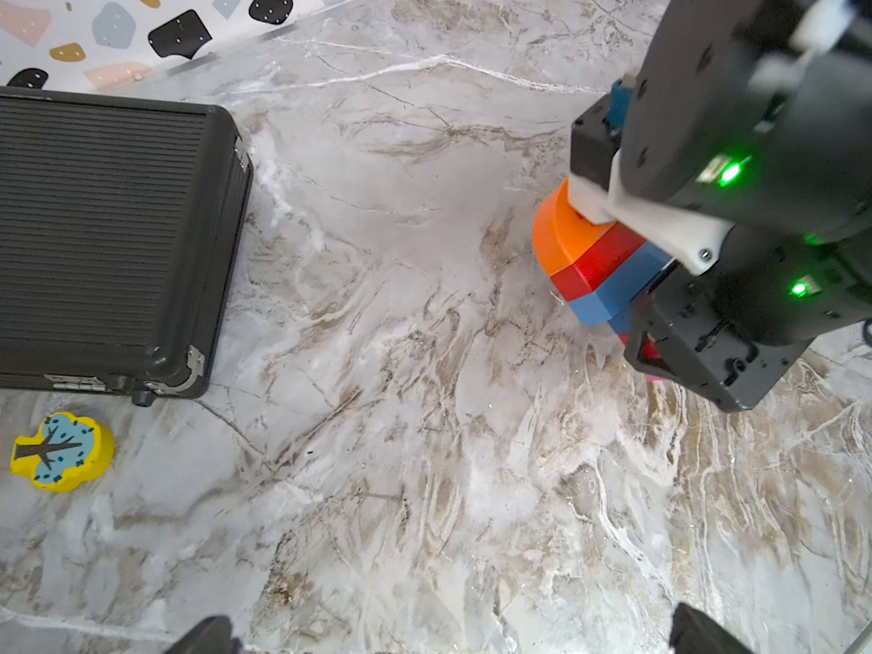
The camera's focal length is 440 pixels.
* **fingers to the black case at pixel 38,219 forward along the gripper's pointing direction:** 24.9 cm
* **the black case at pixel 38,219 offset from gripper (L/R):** 27.8 cm left
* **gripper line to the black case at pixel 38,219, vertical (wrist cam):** 4.7 cm up
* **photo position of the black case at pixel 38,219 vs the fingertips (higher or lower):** higher
